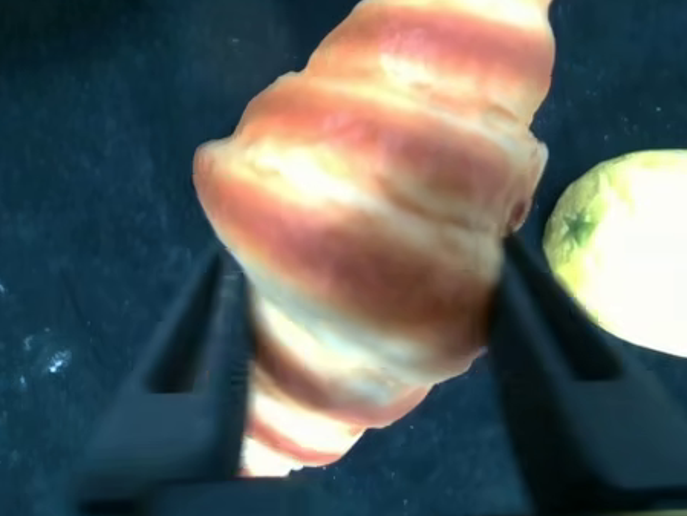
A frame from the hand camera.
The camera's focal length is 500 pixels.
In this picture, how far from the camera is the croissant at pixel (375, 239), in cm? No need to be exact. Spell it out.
nine centimetres
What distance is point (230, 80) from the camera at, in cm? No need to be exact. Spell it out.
fourteen centimetres
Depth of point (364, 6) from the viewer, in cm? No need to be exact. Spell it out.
ten centimetres
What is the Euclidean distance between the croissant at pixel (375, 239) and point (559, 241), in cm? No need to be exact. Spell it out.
nine centimetres
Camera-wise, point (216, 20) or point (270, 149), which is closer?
point (270, 149)
